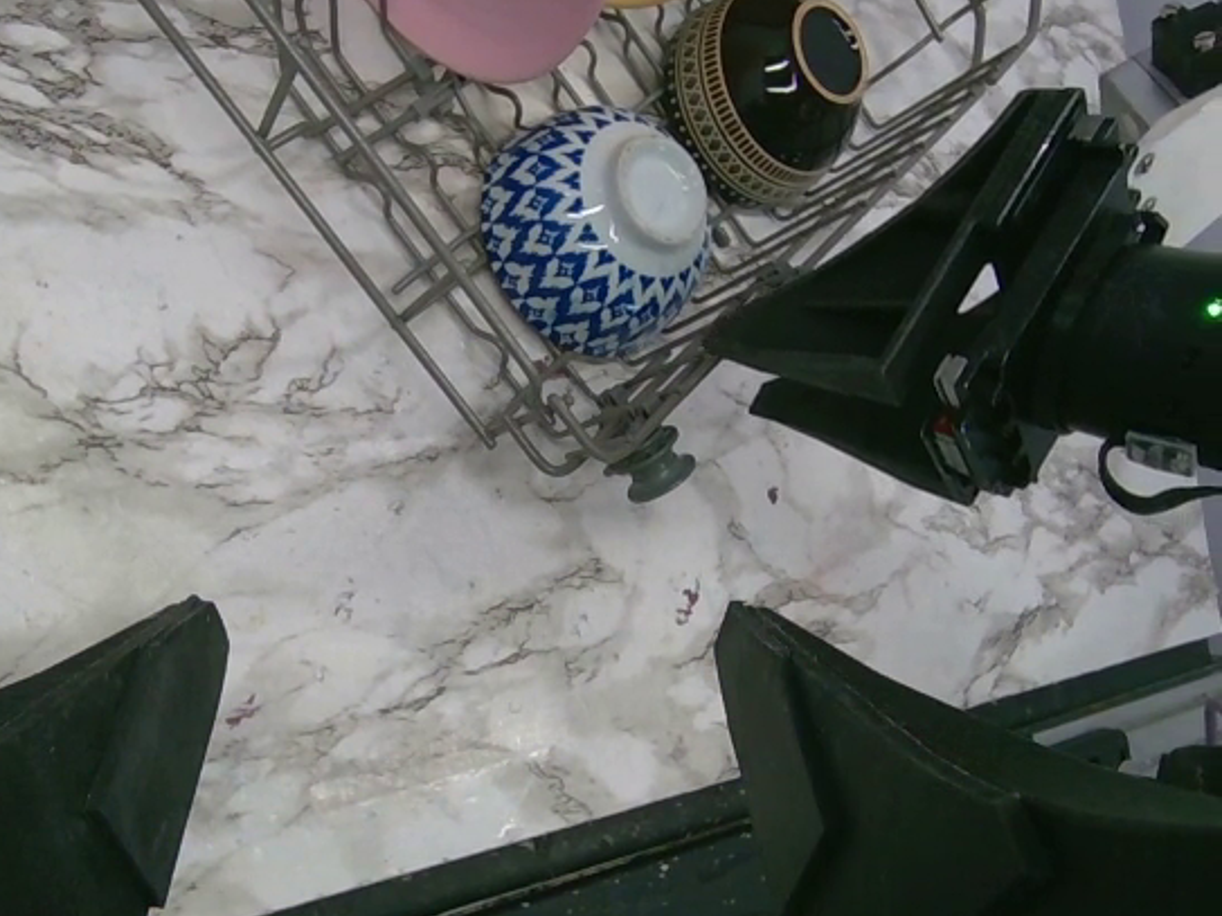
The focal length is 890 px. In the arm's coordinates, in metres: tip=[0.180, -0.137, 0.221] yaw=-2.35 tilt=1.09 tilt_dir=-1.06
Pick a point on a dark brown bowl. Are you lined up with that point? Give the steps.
Dark brown bowl: at (768, 59)
Spot straight below the gripper: (232, 638)
Offset right in the image ≈ 0.225 m
Offset up in the image ≈ 0.274 m
Image right, in the arm's axes = (cos(yaw), sin(yaw)) = (cos(-2.35), sin(-2.35)) = (-0.703, -0.711)
Image up, in the arm's axes = (-sin(yaw), cos(yaw)) = (0.711, -0.703)
Move = offset right · image right + offset up · image up = 0.225 · (-0.703, -0.711) + 0.274 · (0.711, -0.703) = (0.037, -0.353) m
Target = tip + move = (0.180, -0.137) + (0.037, -0.353) = (0.217, -0.490) m
Length of the move = √(0.037² + (-0.353)²) = 0.355 m
Lined up (within 0.02 m)? 0.355 ≥ 0.02, so no
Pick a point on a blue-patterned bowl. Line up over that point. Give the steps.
Blue-patterned bowl: at (595, 201)
Spot straight below the gripper: (232, 638)
Offset right in the image ≈ 0.128 m
Offset up in the image ≈ 0.180 m
Image right, in the arm's axes = (cos(yaw), sin(yaw)) = (cos(-2.35), sin(-2.35)) = (-0.703, -0.711)
Image up, in the arm's axes = (-sin(yaw), cos(yaw)) = (0.711, -0.703)
Move = offset right · image right + offset up · image up = 0.128 · (-0.703, -0.711) + 0.180 · (0.711, -0.703) = (0.038, -0.218) m
Target = tip + move = (0.180, -0.137) + (0.038, -0.218) = (0.218, -0.355) m
Length of the move = √(0.038² + (-0.218)²) = 0.221 m
Lined up to begin with (within 0.02 m)? 0.221 ≥ 0.02, so no
